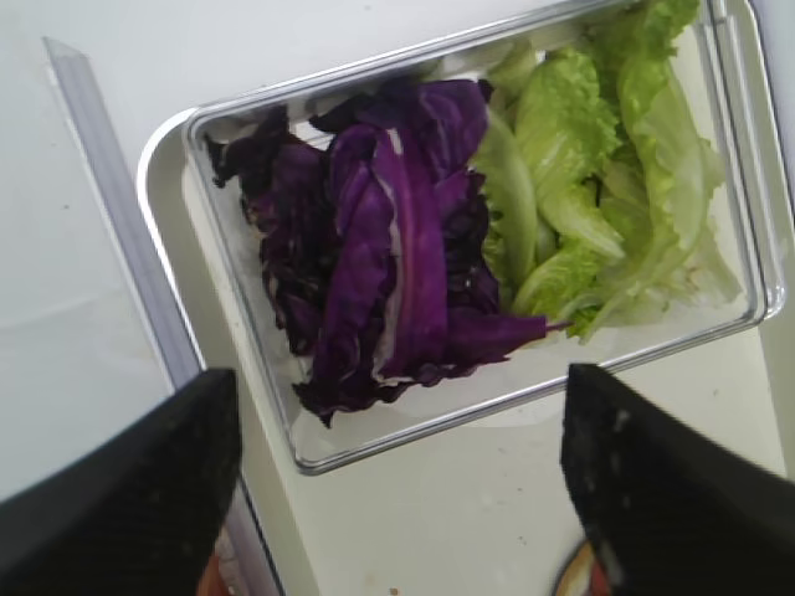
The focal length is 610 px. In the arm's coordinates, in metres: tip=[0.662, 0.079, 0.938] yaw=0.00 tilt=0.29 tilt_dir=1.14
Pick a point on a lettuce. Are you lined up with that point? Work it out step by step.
Lettuce: at (596, 186)
Spot straight below the gripper: (361, 311)
Offset right in the image ≈ 0.094 m
Offset up in the image ≈ 0.047 m
Image right, in the arm's axes = (cos(yaw), sin(yaw)) = (cos(0.00), sin(0.00)) = (1.000, 0.000)
Image up, in the arm's axes = (-sin(yaw), cos(yaw)) = (0.000, 1.000)
Move = offset right · image right + offset up · image up = 0.094 · (1.000, 0.000) + 0.047 · (0.000, 1.000) = (0.094, 0.047) m
Target = tip + move = (0.662, 0.079) + (0.094, 0.047) = (0.756, 0.126) m
Length of the move = √(0.094² + 0.047²) = 0.105 m
Lined up (within 0.02 m)? 0.105 ≥ 0.02, so no
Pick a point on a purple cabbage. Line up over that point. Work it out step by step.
Purple cabbage: at (386, 248)
Spot straight below the gripper: (361, 311)
Offset right in the image ≈ 0.010 m
Offset up in the image ≈ 0.024 m
Image right, in the arm's axes = (cos(yaw), sin(yaw)) = (cos(0.00), sin(0.00)) = (1.000, 0.000)
Image up, in the arm's axes = (-sin(yaw), cos(yaw)) = (0.000, 1.000)
Move = offset right · image right + offset up · image up = 0.010 · (1.000, 0.000) + 0.024 · (0.000, 1.000) = (0.010, 0.024) m
Target = tip + move = (0.662, 0.079) + (0.010, 0.024) = (0.672, 0.103) m
Length of the move = √(0.010² + 0.024²) = 0.026 m
Already lined up (within 0.02 m)? 0.026 ≥ 0.02, so no
